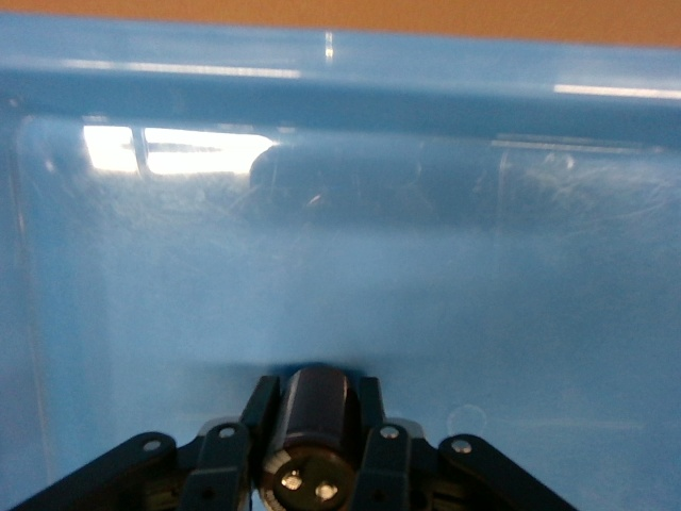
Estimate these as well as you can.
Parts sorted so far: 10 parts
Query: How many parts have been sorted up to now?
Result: So far, 10 parts have been sorted.
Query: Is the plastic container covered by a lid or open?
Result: Open, with no lid
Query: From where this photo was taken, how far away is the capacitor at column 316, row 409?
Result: Approx. 12.5 centimeters.
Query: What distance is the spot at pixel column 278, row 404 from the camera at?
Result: Approx. 15.2 centimeters.
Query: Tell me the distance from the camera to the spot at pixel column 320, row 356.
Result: Approx. 15.7 centimeters.
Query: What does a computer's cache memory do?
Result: It keeps frequently used data close to the processor so it can be reached faster.
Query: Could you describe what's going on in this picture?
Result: A black gripper reaches in from the bottom edge, with a dark cylinder that has two shiny metal contacts on its end between its fingers. Behind it is a scuffed blue plastic tray with nothing else visible in it. A strip of orange-brown surface shows along the top.
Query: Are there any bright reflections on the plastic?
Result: Yes, bright glare at the upper left
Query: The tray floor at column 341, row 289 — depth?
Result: Approx. 15.1 centimeters.
